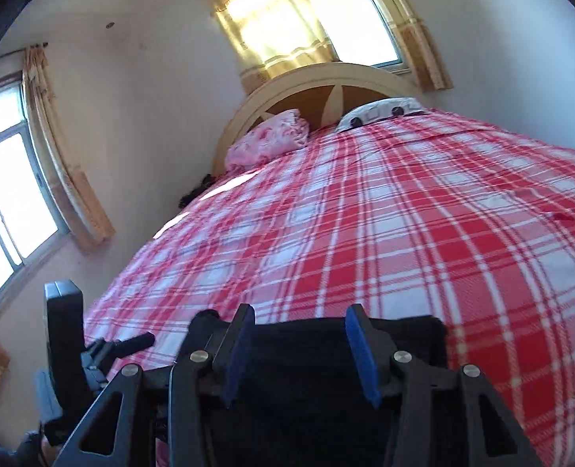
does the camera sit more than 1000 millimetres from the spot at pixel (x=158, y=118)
yes
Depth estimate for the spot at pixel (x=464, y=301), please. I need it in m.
It's roughly 0.162 metres from the lens.
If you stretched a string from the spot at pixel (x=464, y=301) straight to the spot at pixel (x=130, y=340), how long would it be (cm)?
About 33.2 centimetres, straight-line.
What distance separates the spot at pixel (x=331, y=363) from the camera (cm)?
The spot at pixel (x=331, y=363) sits about 15.1 centimetres away.
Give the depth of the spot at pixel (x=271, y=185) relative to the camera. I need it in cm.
Roughly 90.8 centimetres from the viewpoint.
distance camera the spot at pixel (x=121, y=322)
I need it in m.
The camera is 0.446 metres from the spot at pixel (x=121, y=322).
